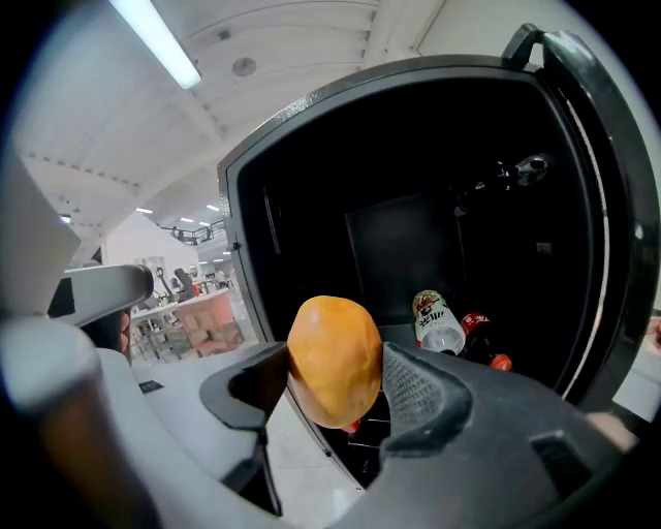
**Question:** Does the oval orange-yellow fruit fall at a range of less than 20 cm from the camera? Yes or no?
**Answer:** yes

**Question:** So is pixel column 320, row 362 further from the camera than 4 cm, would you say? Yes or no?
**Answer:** yes

